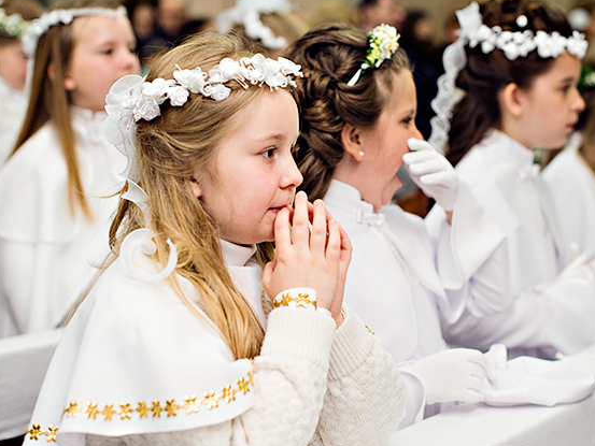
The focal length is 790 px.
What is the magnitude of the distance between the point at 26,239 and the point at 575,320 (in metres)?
2.13

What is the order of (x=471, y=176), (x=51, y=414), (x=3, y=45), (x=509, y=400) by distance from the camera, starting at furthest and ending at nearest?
1. (x=3, y=45)
2. (x=471, y=176)
3. (x=509, y=400)
4. (x=51, y=414)

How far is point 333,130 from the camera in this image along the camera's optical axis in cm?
225

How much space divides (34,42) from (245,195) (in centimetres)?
227

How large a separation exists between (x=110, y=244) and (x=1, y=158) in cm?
339

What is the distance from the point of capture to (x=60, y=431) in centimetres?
144

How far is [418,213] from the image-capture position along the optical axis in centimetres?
464

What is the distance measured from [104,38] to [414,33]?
4833mm

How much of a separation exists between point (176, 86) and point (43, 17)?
2121 millimetres

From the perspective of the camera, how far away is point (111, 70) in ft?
11.1

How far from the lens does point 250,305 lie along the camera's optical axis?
5.78 feet

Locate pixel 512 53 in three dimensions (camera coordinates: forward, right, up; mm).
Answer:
(3057, 824, 651)

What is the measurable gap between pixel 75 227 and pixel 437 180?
1600 mm

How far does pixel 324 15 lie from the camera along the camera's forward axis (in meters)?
5.52

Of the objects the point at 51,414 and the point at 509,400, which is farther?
the point at 509,400

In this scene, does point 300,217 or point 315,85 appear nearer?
point 300,217

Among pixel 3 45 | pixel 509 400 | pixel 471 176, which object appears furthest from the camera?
pixel 3 45

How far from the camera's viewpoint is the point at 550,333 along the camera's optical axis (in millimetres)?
2884

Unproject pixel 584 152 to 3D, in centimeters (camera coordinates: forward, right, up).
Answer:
(380, 136, 34)

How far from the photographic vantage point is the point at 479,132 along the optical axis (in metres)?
3.23

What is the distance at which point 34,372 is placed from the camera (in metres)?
2.44

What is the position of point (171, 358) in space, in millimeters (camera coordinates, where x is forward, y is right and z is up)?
(1463, -232, -250)
